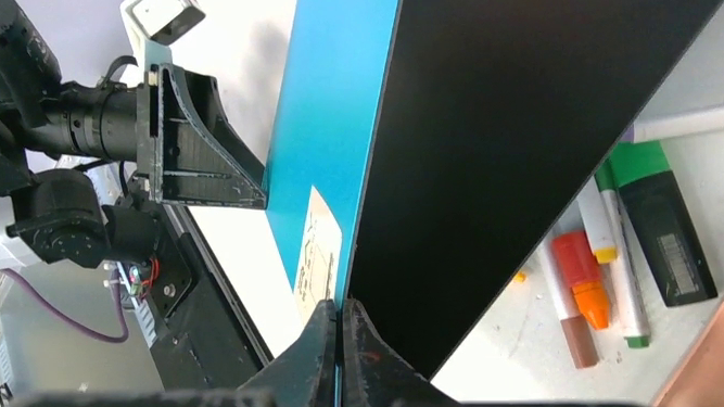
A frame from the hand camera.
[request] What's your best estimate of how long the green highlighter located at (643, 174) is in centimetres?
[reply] about 9.4 cm
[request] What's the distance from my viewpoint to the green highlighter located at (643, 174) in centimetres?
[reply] about 26.1 cm
